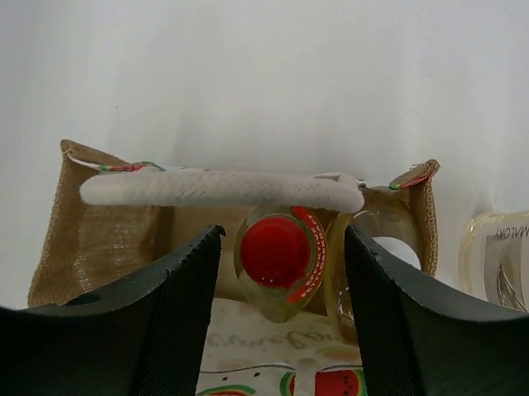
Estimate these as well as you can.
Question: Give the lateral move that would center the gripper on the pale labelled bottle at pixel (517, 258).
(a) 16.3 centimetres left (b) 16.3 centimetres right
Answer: b

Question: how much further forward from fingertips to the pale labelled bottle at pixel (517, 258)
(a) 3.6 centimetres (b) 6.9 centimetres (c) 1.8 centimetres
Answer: a

